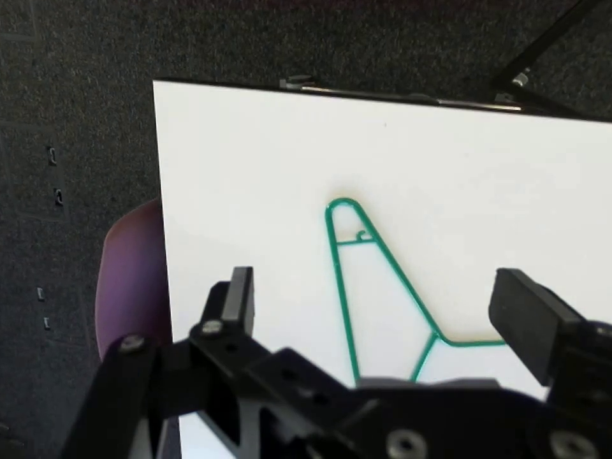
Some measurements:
depth from camera for the white table at (240, 159)
Answer: about 20.7 inches
If I'm looking through this camera, how far away is the spot at (350, 285)?
Answer: about 23.0 inches
How far does the spot at (92, 70) lie from the point of view of this shot?
Answer: about 49.5 inches
For this image, determine the depth of the spot at (62, 315).
Answer: about 67.5 inches
